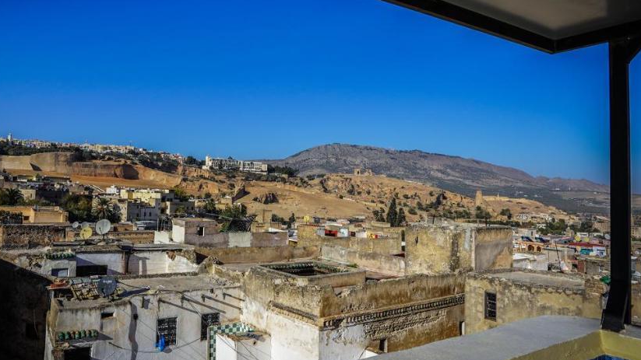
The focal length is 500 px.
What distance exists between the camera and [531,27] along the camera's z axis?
3349 mm

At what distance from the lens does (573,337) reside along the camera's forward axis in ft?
9.20

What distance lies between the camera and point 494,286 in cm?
1327

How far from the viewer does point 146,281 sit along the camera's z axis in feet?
45.7

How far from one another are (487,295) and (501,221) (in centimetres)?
3669

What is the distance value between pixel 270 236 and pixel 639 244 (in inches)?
667

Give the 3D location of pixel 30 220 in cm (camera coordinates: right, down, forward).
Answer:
(-1479, 210, 2417)

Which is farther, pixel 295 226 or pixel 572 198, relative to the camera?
pixel 572 198

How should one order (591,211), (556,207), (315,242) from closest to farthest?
(315,242), (591,211), (556,207)

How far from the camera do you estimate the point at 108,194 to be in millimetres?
45733

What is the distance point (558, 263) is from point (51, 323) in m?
18.5

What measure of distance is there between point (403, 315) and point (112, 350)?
704cm

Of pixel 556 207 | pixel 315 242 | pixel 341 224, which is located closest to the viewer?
pixel 315 242

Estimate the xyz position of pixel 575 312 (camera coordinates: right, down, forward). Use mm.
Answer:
(5488, 2886, 11859)

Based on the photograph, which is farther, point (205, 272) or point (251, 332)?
point (205, 272)

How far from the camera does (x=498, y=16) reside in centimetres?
312

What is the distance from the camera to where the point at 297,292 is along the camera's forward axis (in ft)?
38.0

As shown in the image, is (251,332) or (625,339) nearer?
(625,339)

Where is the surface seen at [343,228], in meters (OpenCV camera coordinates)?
(1.19, 2.69, 28.25)

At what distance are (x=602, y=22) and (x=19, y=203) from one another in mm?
39591

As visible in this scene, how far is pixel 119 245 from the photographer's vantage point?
1764cm

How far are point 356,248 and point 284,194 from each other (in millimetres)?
43894

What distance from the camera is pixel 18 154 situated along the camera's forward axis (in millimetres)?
73796
